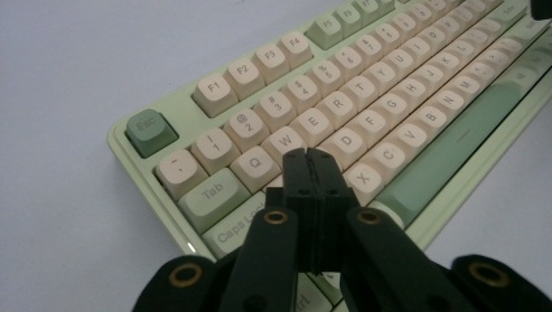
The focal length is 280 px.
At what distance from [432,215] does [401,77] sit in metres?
0.09

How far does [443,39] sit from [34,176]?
0.26m

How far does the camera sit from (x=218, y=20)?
238mm

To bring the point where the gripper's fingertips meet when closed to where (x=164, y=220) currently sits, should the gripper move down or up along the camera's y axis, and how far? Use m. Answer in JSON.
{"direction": "down", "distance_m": 0.020}

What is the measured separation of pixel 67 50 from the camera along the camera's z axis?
21.3 cm

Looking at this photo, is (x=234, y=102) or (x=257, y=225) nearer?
(x=257, y=225)

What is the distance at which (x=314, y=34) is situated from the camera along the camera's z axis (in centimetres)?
17.9

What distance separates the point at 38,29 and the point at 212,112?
19.3 cm

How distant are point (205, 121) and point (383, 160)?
0.299 ft

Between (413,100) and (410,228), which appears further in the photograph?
(413,100)

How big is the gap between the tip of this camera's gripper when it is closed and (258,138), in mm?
35

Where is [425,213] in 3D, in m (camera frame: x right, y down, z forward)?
(0.068, 0.026, 0.129)

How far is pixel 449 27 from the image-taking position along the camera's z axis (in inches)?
7.59

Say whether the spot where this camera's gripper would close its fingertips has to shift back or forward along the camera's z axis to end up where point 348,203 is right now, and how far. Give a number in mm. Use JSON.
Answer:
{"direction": "back", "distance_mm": 37}

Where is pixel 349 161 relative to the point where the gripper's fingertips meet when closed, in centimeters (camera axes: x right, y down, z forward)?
(2.6, -0.5, 2.4)

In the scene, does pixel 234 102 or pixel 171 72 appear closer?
pixel 234 102

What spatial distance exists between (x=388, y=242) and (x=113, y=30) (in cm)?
25.8

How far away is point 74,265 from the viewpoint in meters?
0.13

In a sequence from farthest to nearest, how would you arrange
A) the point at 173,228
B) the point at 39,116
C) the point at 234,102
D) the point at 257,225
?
the point at 39,116, the point at 234,102, the point at 173,228, the point at 257,225

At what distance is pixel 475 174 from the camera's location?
142mm

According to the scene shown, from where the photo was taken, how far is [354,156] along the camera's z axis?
139 mm

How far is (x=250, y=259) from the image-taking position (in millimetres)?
57

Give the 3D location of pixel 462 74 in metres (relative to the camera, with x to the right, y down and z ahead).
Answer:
(0.116, -0.051, 0.174)

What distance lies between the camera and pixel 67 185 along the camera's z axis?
0.16 metres

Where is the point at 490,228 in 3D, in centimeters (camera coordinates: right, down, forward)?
(11.5, 3.9, 15.0)

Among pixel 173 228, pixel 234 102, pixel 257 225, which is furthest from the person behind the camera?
pixel 234 102

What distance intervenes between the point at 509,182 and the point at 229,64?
178 millimetres
